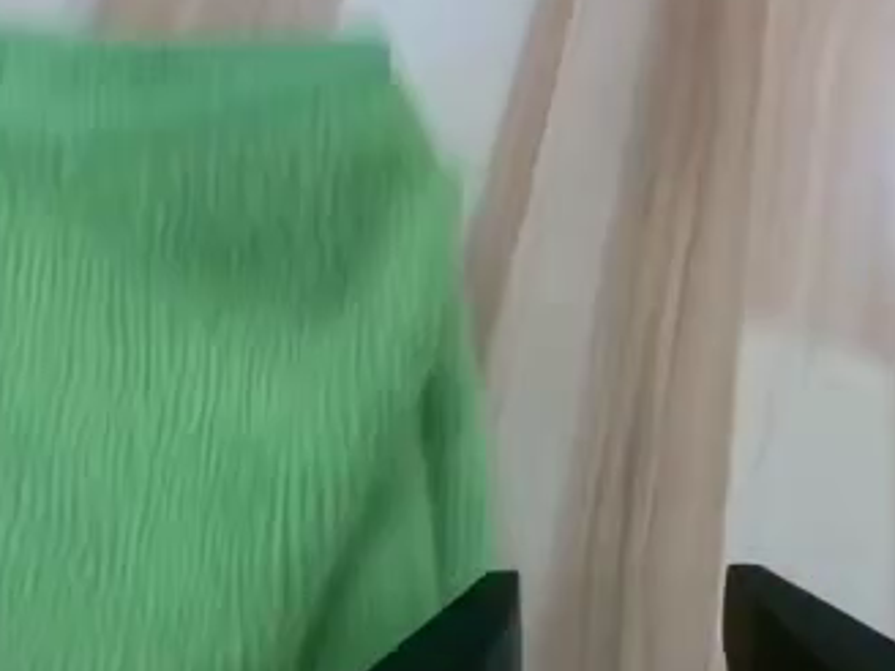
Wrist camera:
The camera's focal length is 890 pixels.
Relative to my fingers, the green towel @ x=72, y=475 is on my left.
